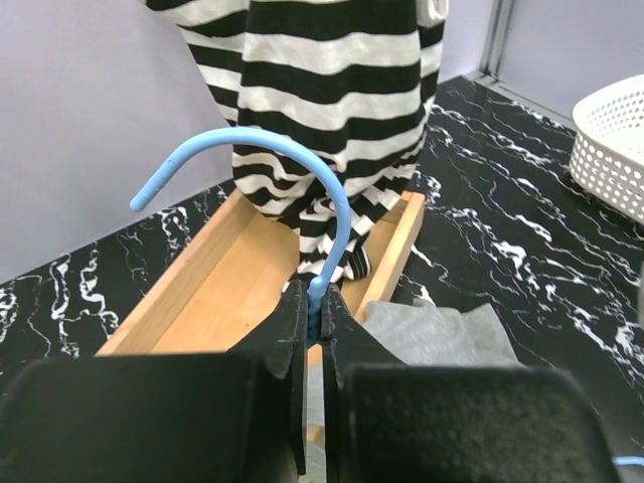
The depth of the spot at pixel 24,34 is 0.387 m.
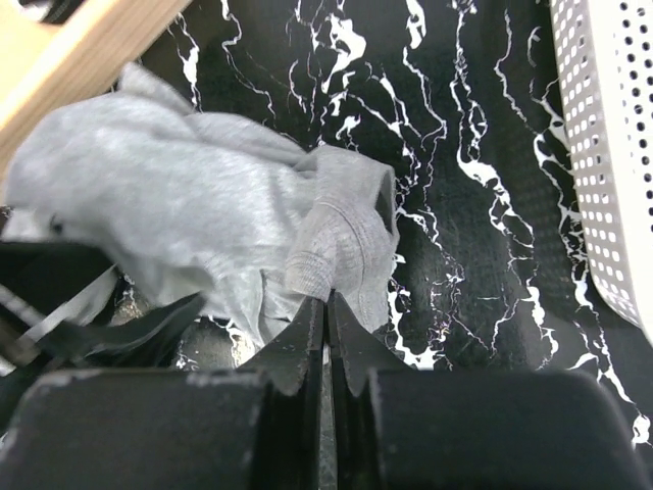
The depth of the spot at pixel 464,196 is 0.297 m.
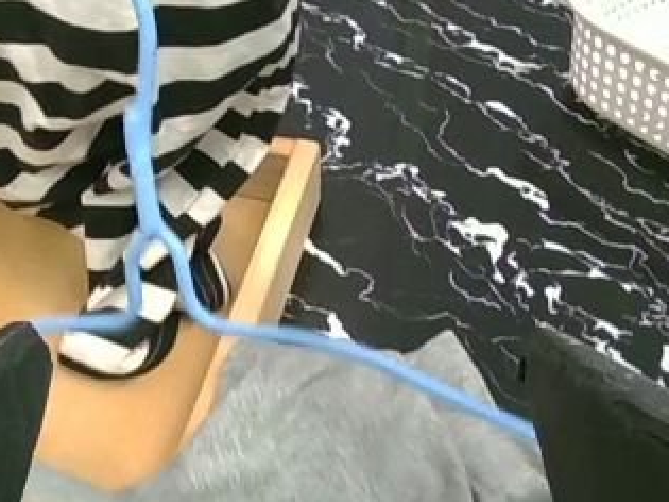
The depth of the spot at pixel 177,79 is 0.338 m.
